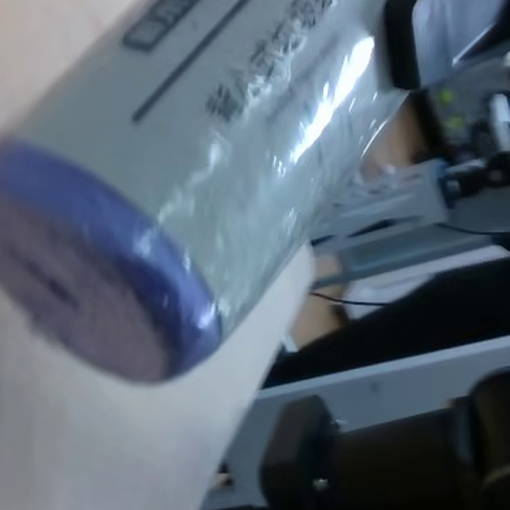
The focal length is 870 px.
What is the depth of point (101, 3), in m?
0.577
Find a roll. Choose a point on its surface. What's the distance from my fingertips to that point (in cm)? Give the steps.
Where the fingertips would meet: at (190, 439), depth ≈ 12.0 cm
Roll: at (188, 136), depth ≈ 17.3 cm
Ahead = object depth − fingertip depth = 17.3 − 12.0 = 5.3 cm
Right of the fingertips ≈ 0.1 cm
Down from the fingertips ≈ -4.8 cm
Straight-line distance = √(ahead² + right² + down²) = √(5.3² + 0.1² + (-4.8)²) = 7.2 cm
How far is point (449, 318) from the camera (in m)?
1.068
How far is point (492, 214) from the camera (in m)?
1.144
